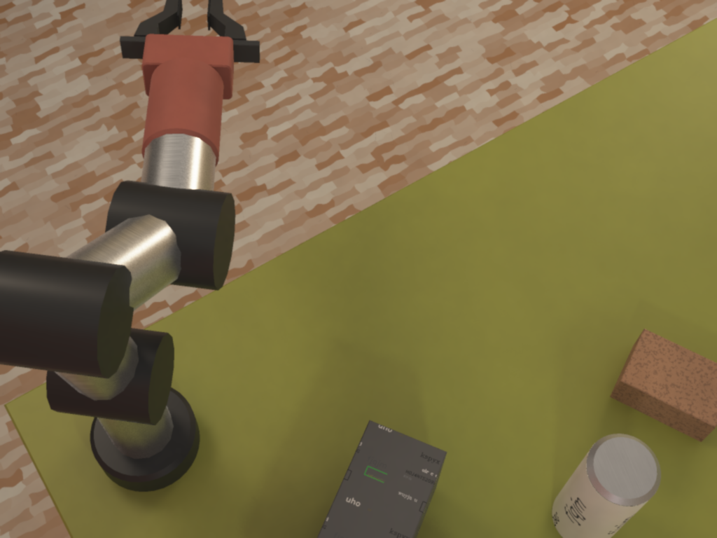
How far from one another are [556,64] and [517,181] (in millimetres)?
1091

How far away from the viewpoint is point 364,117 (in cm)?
188.8

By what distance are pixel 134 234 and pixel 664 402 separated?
47.0cm

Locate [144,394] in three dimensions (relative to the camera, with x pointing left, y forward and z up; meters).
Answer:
(0.146, 0.650, -0.085)

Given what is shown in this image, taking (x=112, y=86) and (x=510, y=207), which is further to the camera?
(x=112, y=86)

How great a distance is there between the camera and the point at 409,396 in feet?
2.765

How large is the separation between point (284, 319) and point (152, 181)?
0.873 ft

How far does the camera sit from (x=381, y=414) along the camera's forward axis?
834 mm

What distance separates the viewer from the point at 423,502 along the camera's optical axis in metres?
0.700

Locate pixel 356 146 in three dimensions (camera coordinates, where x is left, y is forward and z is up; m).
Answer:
(0.005, 1.852, 0.238)

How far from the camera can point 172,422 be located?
2.589ft

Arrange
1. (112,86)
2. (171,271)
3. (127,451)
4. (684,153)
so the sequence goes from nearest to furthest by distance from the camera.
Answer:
1. (171,271)
2. (127,451)
3. (684,153)
4. (112,86)

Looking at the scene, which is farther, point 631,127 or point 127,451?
point 631,127

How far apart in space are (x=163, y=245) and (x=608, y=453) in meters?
0.345

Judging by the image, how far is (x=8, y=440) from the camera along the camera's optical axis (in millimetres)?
1548

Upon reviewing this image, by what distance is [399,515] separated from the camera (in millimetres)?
695

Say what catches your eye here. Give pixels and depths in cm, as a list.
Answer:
- box (670, 385): 81.1 cm

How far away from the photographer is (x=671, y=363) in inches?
32.35
